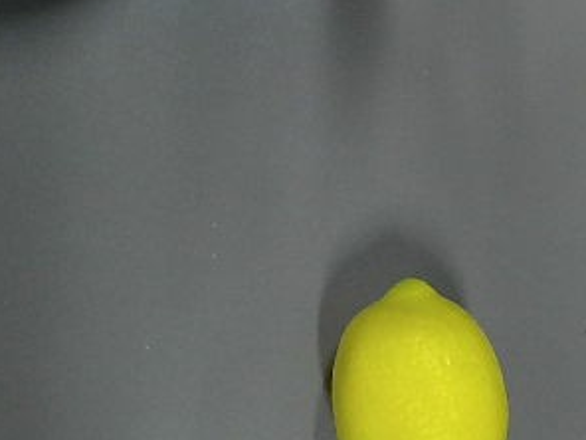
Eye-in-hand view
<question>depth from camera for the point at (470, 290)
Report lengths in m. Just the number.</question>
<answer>0.39</answer>
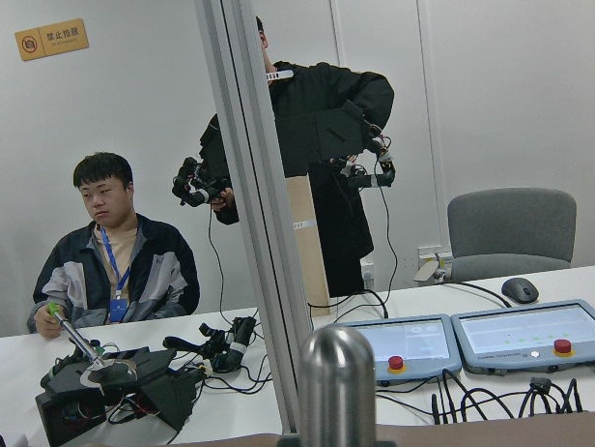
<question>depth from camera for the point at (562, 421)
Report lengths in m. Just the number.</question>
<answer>0.59</answer>
